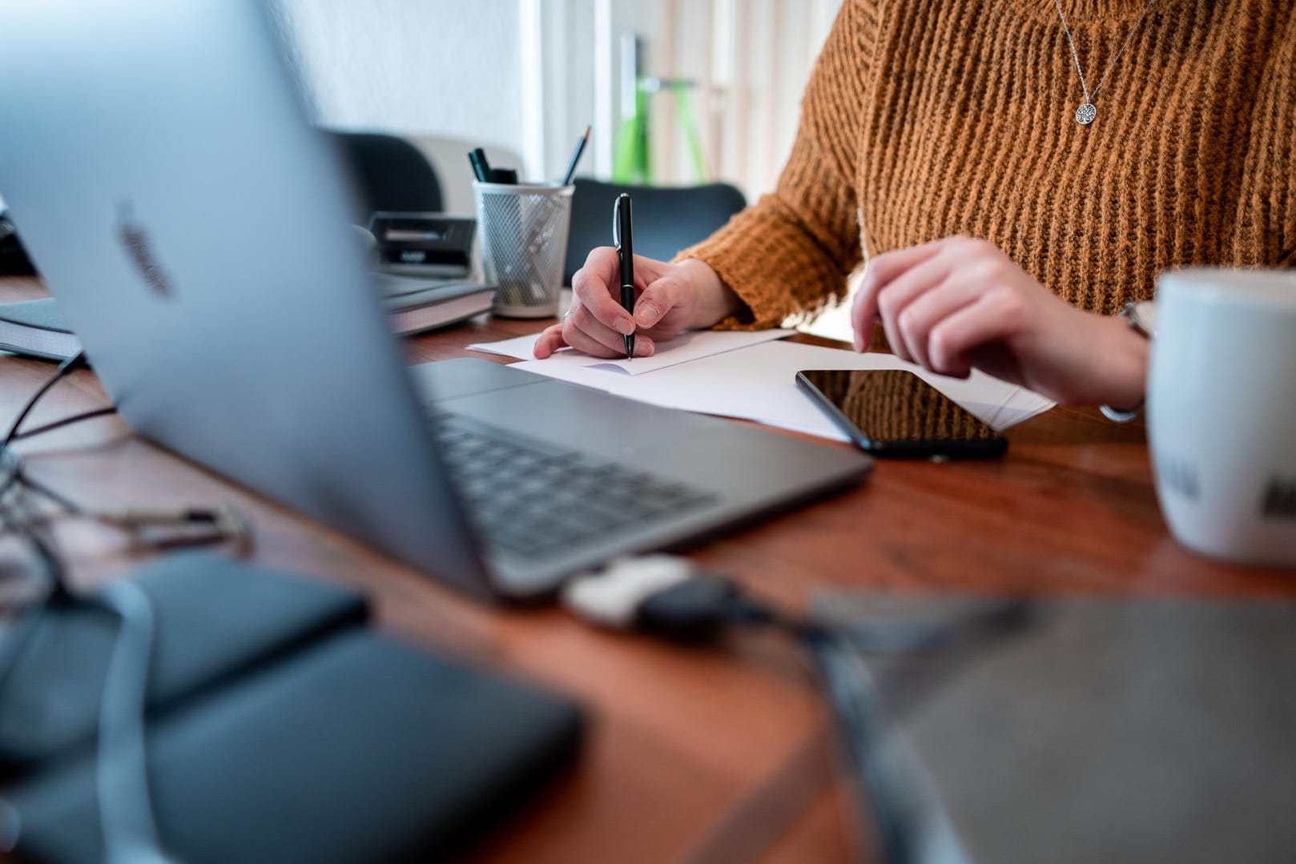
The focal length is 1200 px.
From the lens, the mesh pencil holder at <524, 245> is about 106.3 centimeters away.
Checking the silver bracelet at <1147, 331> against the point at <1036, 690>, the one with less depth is the point at <1036, 690>.
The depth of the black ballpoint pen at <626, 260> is 91.1 centimeters.
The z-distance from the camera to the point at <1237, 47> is 92.0 centimeters.
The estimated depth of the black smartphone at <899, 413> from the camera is 69.9 centimeters.
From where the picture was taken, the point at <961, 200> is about 104.1 centimeters away.
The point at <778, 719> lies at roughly 41.6 centimeters from the camera.
